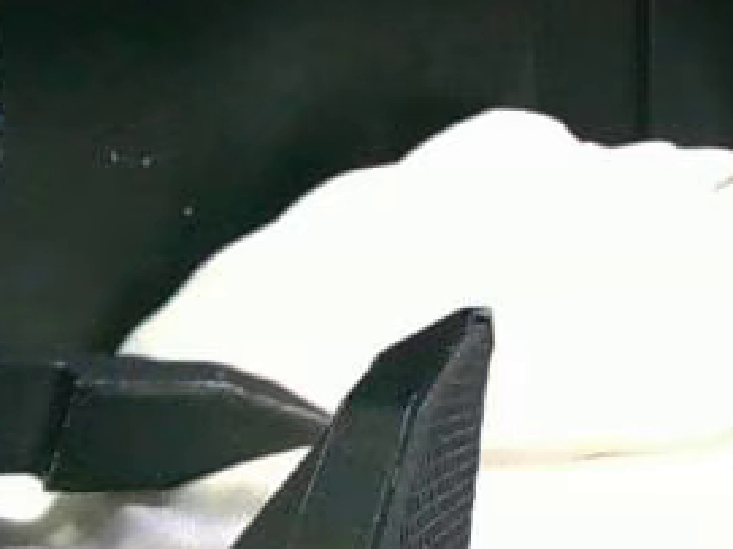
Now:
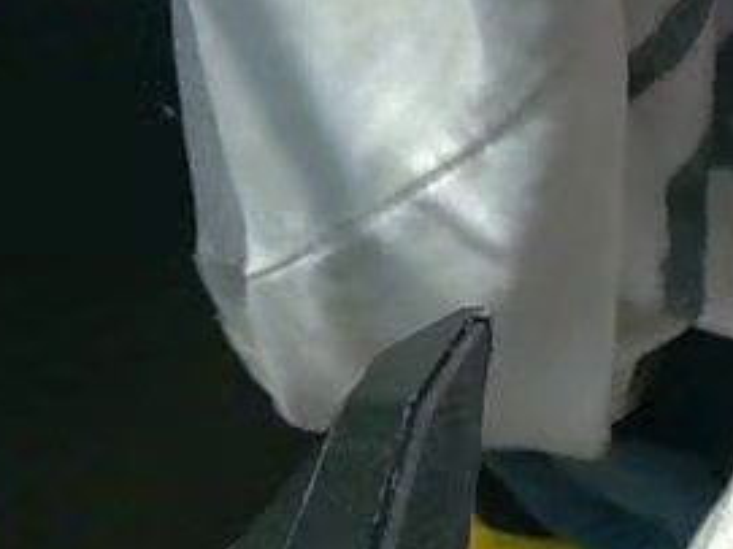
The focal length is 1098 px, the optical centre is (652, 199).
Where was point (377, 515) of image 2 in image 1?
on the gripper
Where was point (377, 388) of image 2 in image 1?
on the gripper
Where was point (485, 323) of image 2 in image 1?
on the gripper
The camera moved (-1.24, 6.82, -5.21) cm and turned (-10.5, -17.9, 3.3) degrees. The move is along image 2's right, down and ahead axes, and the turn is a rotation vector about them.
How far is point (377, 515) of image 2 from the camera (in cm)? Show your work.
In image 1: it moves with the camera, so can't triangulate
Depth: about 7.8 cm
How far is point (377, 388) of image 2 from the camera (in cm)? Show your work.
In image 1: it moves with the camera, so can't triangulate
Depth: about 9.3 cm
